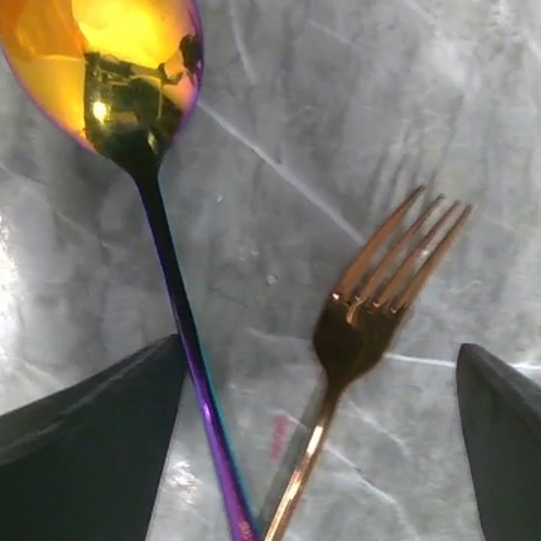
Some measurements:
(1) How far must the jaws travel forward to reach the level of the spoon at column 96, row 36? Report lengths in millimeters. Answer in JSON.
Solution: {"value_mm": 23}
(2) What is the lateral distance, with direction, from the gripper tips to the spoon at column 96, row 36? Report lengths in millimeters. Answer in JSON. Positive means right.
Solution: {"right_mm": -40}
